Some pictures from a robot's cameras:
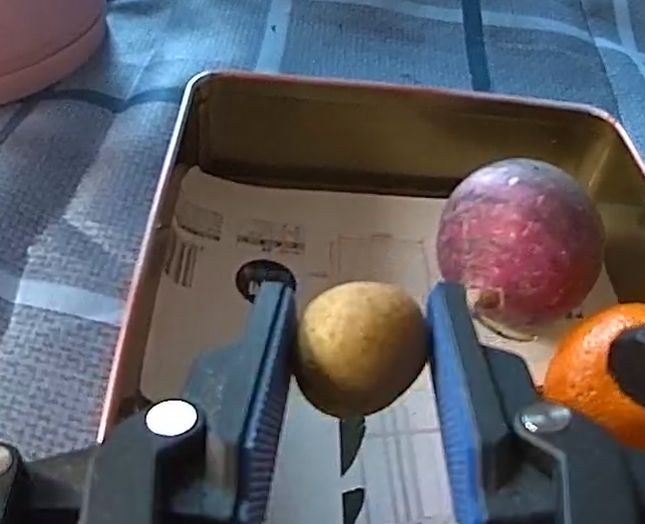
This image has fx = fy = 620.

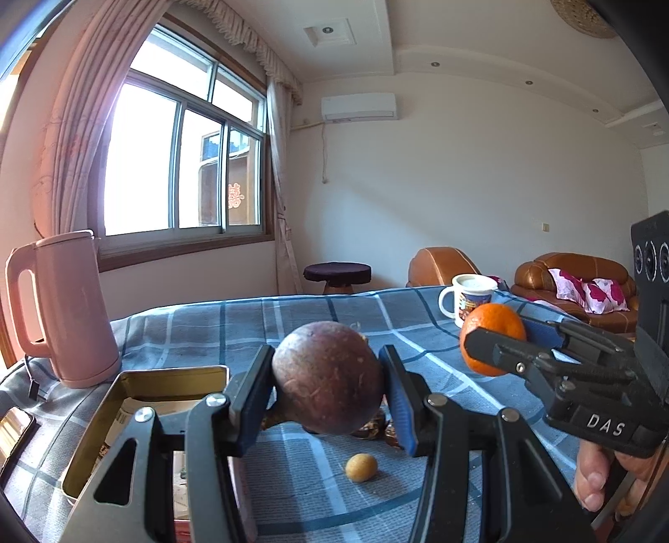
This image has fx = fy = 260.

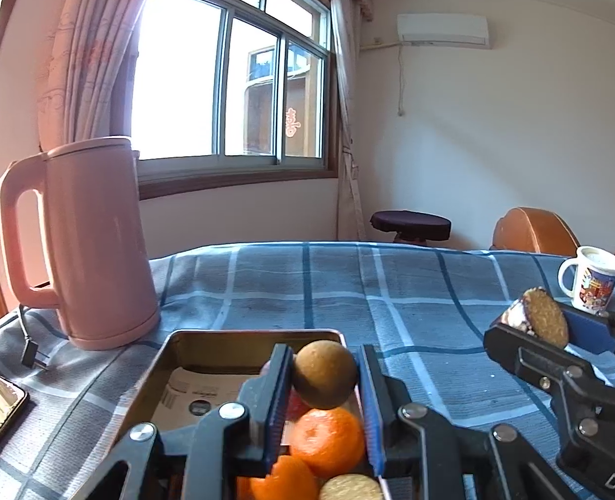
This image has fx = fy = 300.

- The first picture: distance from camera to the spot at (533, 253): 15.8 centimetres
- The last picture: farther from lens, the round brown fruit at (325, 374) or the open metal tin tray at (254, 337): the open metal tin tray
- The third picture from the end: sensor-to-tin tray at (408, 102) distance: 19.8 centimetres
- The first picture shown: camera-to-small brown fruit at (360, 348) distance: 10.7 centimetres
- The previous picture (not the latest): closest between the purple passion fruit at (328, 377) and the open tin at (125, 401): the purple passion fruit
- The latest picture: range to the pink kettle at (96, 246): 27.0 centimetres
